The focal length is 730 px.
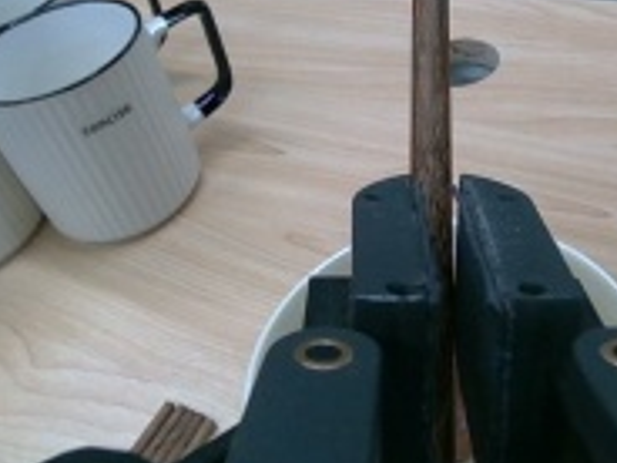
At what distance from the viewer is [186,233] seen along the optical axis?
14.93 inches

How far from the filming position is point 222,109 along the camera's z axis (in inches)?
17.63

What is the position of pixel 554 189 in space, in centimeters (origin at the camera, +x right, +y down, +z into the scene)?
(11.8, -2.0, 33.9)

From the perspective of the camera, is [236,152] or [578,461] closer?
[578,461]

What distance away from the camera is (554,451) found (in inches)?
3.00

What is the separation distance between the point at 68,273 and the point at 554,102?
0.880 feet

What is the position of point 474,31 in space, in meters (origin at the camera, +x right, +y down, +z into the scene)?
(0.105, -0.125, 0.444)

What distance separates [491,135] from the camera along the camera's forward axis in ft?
1.231

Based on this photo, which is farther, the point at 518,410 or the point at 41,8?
the point at 41,8

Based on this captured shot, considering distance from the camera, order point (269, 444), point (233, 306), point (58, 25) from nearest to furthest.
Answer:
point (269, 444) → point (233, 306) → point (58, 25)

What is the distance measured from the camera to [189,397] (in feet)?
1.018

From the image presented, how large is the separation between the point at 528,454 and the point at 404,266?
0.94 inches

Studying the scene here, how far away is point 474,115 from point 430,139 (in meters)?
0.301

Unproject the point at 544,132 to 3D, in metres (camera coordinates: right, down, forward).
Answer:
(0.123, -0.051, 0.367)

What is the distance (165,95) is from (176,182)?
0.045 meters

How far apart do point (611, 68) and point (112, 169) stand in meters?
0.270

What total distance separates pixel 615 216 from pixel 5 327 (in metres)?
0.291

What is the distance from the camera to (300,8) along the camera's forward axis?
1.674 feet

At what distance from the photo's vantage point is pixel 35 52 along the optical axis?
1.232 ft

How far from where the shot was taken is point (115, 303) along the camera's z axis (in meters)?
0.357

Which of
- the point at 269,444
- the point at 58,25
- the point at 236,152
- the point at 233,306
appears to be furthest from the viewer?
the point at 236,152

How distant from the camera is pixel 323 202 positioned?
0.371 metres

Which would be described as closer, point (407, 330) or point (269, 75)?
point (407, 330)
